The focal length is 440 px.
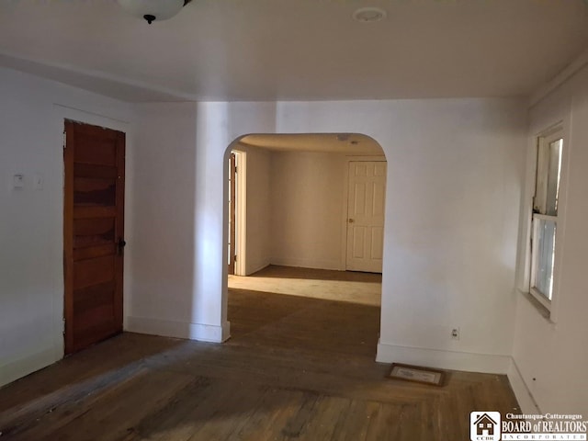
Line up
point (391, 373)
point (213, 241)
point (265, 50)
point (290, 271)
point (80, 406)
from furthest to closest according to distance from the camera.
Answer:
point (290, 271) > point (213, 241) > point (391, 373) > point (80, 406) > point (265, 50)

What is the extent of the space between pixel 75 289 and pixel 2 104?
155cm

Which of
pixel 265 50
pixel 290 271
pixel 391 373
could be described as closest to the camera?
pixel 265 50

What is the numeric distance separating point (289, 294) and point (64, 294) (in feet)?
9.99

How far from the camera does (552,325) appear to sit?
2.52m

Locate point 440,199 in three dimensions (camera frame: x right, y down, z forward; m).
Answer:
(1.18, -0.17, 3.54)

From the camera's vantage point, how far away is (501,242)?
136 inches

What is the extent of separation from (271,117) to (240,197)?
11.1 feet

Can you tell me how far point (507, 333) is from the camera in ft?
11.4

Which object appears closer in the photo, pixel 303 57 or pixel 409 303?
pixel 303 57

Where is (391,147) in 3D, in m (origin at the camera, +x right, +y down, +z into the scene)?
(0.80, -0.60, 3.61)

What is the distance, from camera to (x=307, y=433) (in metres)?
2.60

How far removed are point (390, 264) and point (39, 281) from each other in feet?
9.08

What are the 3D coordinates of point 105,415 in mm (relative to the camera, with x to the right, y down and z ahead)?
(-1183, 1223, 2752)

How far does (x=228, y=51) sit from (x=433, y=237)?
2.16 m

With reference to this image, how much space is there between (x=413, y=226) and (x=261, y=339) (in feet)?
5.86

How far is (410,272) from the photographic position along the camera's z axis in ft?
12.0

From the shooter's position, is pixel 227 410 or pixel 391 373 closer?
pixel 227 410

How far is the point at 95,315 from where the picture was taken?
3939 mm

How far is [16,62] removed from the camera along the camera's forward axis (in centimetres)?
287

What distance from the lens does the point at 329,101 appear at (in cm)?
372

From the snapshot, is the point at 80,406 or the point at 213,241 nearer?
the point at 80,406

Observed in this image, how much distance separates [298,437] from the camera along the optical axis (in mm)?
2555
